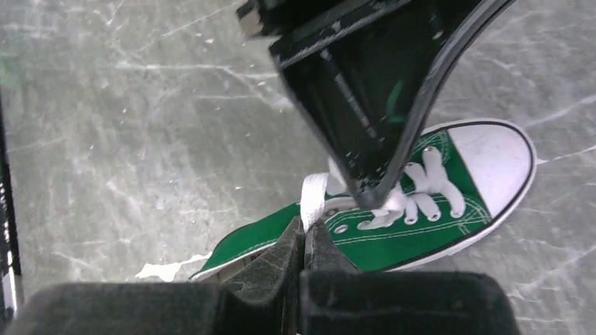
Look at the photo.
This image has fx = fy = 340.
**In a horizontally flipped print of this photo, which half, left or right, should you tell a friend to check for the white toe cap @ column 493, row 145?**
left

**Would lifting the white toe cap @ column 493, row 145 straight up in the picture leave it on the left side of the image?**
no

